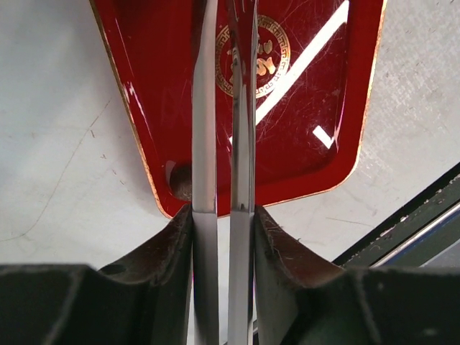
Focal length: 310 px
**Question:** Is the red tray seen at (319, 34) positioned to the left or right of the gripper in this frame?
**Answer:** right

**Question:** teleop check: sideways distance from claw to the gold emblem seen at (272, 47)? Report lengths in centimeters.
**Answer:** 3.2 cm to the right

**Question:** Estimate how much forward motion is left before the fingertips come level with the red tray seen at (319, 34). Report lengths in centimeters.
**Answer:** roughly 12.4 cm

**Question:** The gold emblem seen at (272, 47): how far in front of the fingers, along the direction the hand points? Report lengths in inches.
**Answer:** roughly 4.5 in

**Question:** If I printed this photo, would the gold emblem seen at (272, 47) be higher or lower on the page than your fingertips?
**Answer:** higher

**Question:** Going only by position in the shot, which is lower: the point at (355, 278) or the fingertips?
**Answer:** the point at (355, 278)

